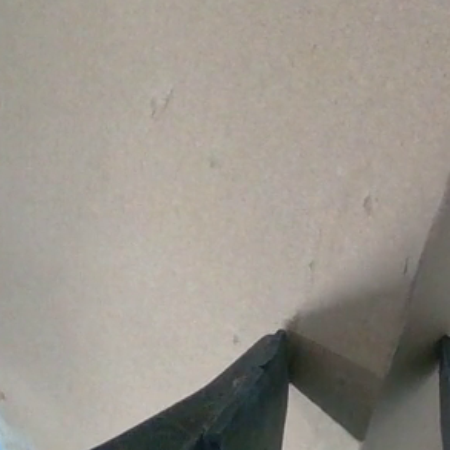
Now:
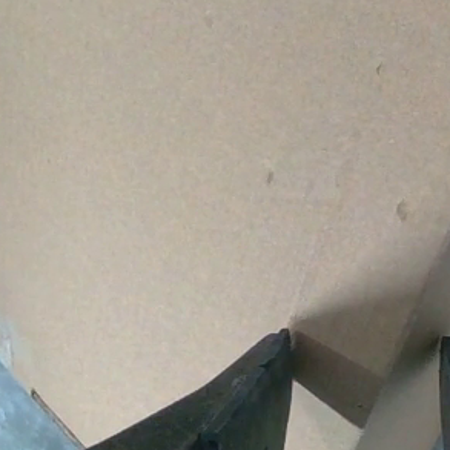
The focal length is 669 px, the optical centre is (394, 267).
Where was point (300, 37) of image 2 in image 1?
[234, 238]
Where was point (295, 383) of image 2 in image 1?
moved
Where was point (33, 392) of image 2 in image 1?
out of view
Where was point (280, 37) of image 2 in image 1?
[218, 236]
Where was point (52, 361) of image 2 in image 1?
out of view
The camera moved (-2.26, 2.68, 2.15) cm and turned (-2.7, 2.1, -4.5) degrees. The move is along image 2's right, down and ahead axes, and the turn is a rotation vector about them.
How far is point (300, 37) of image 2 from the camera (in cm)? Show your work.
Same point in image 1: (234, 238)
Lens distortion: small
With the camera's turn undone = (234, 238) rotated by (2.7, -2.1, 4.5) degrees = (211, 192)
Disparity in y = 192 − 37 = 155 px
Pixels from centre = 192 − 267 = -75 px
Depth = (focal length × move down − pixels from centre × move ahead) / disparity = (669 × 2.68 − (-75) × 2.15) / 155 = (1792.92 − (-161.25)) / 155 = 1954.17 / 155 = 12.6 cm
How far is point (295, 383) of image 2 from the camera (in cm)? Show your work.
Same point in image 1: it moved, so can't triangulate
Estimated depth ≈ 14.9 cm
